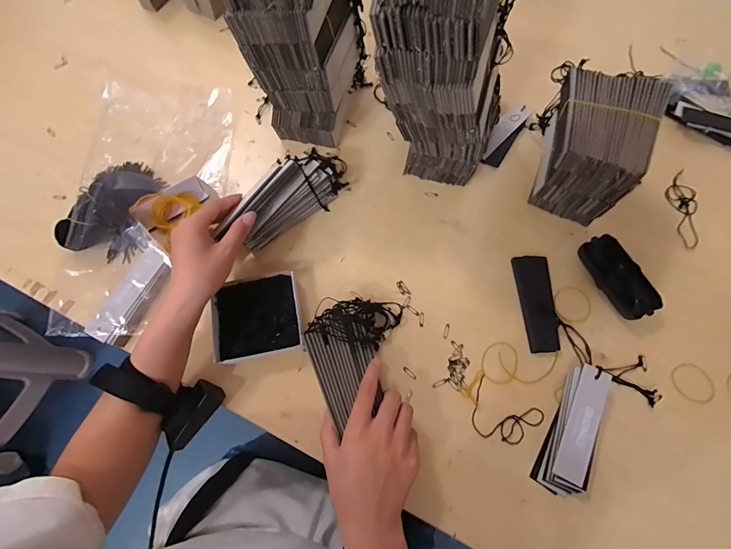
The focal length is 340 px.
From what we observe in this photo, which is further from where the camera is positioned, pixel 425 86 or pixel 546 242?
pixel 546 242

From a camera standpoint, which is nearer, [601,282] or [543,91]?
[601,282]

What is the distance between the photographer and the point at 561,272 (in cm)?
45.9

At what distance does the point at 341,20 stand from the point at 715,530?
31.49 inches

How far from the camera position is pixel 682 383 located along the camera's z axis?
16.05 inches

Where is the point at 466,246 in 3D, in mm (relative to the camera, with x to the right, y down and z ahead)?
(140, -39, 474)

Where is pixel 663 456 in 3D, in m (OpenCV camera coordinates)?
(0.320, 0.195, 0.366)

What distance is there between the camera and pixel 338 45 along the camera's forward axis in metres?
0.44

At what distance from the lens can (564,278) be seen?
0.46 metres

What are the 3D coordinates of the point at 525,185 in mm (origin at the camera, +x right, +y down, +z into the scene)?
(240, -134, 513)

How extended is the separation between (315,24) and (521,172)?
1.148 ft

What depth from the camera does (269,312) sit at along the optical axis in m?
0.42

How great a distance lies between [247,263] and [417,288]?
23.2cm

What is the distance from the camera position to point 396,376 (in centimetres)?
41.2

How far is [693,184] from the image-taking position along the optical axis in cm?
50.4

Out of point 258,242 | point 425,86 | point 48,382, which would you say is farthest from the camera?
point 48,382

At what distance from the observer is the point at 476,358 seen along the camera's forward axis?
0.42m

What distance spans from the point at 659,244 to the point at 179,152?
70.6 centimetres

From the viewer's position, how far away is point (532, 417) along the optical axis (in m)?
0.39

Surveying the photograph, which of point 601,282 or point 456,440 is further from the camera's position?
point 601,282

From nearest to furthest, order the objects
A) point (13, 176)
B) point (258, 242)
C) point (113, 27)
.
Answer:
point (258, 242)
point (13, 176)
point (113, 27)

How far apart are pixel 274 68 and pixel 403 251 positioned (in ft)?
0.92

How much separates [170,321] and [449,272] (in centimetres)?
33.1
